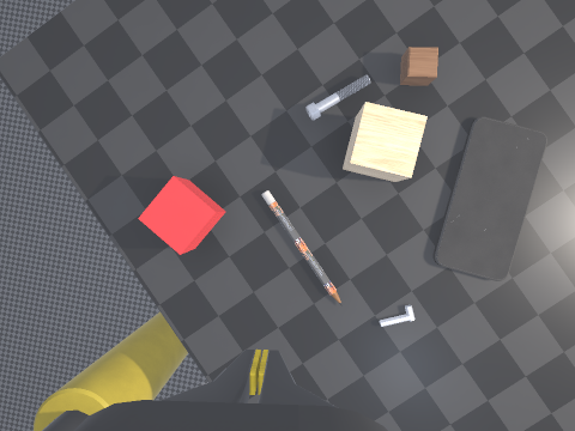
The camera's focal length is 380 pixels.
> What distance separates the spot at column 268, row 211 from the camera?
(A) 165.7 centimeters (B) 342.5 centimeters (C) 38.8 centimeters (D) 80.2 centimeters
(C) 38.8 centimeters
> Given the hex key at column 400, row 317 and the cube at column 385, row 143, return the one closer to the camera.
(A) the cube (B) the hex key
(A) the cube
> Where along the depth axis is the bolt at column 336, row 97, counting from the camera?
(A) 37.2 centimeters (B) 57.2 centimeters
(A) 37.2 centimeters
